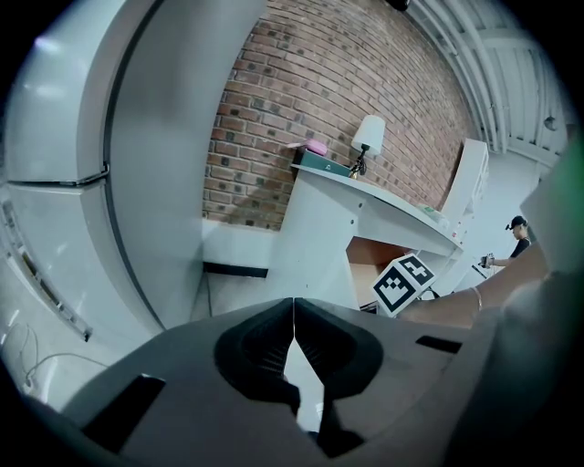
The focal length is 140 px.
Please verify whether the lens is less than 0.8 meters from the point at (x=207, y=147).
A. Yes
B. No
A. Yes
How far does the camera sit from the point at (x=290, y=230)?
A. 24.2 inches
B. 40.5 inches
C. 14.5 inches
A. 24.2 inches
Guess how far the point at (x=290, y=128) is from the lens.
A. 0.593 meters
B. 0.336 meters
A. 0.593 meters
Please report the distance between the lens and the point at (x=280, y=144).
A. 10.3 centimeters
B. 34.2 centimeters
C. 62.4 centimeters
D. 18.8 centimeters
C. 62.4 centimeters
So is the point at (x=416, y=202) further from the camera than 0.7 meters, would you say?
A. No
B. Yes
B. Yes
